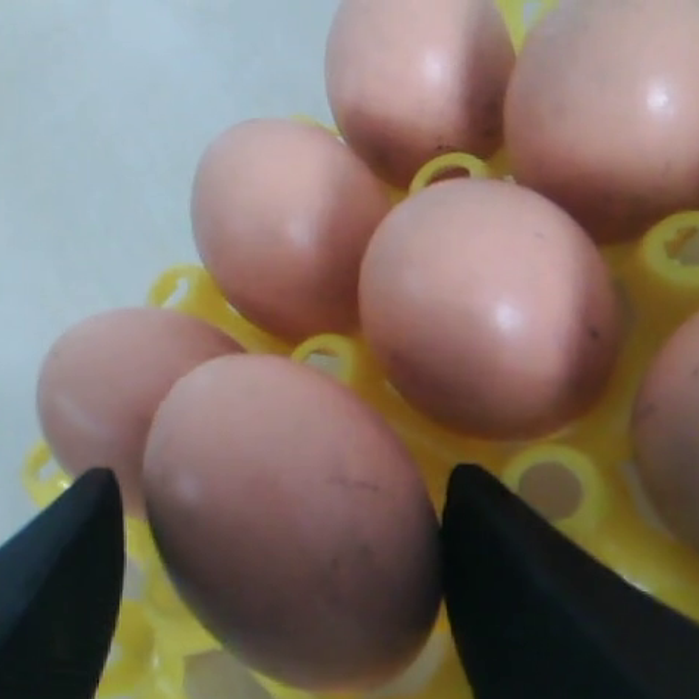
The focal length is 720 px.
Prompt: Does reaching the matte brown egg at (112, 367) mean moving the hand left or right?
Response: left

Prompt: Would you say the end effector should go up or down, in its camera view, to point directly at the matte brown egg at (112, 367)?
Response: up

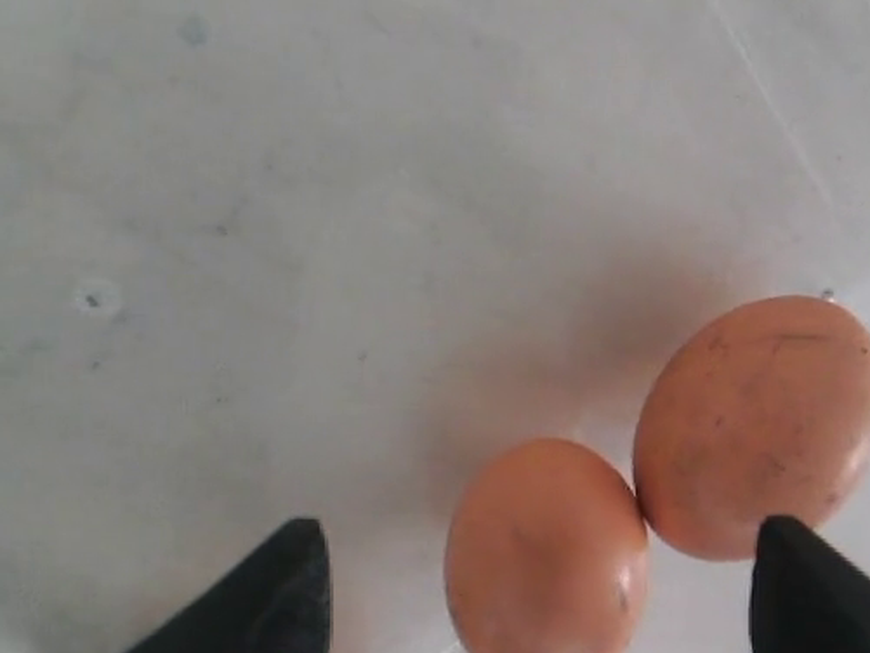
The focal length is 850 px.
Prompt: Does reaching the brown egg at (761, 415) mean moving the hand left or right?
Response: right

